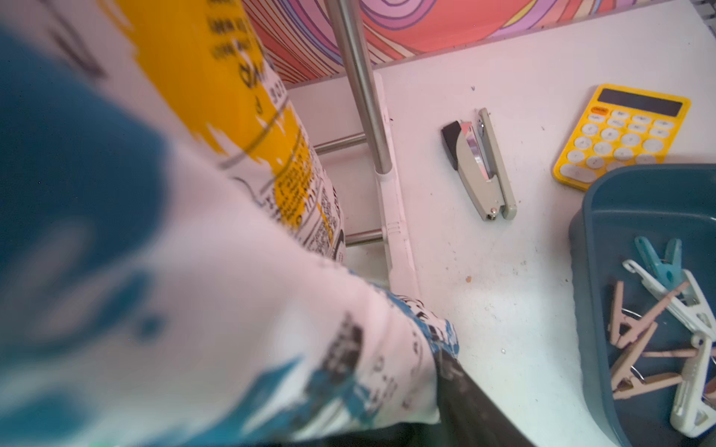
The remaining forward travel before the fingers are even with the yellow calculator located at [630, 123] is 10.2 inches.
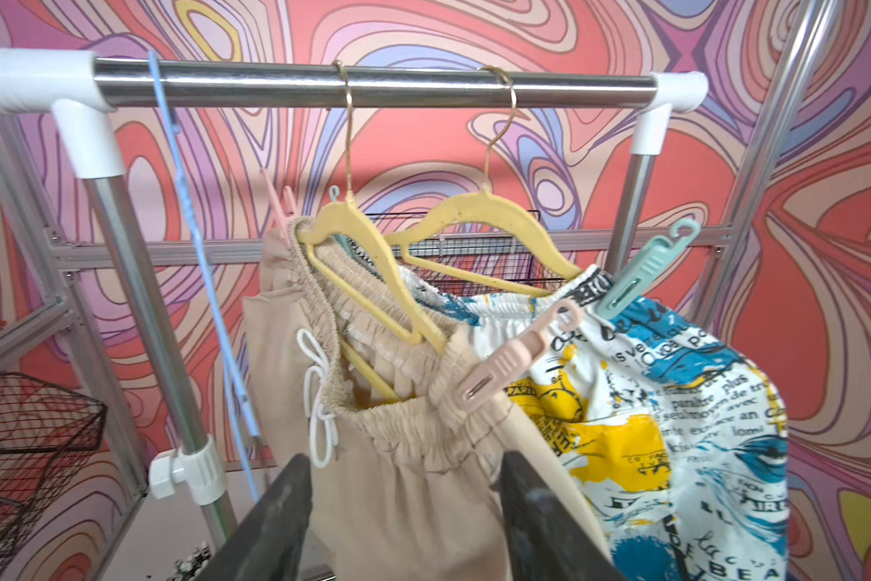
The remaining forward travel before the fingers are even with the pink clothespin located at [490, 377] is 2.5 inches.
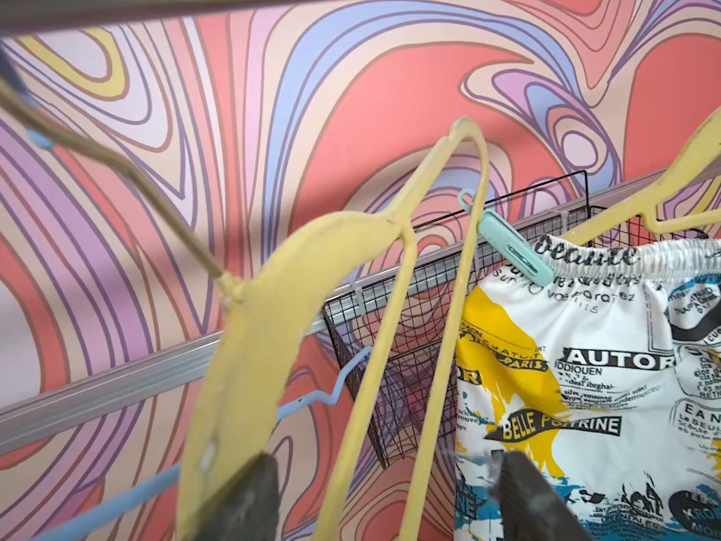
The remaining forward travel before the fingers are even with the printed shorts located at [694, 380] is 5.5 inches.
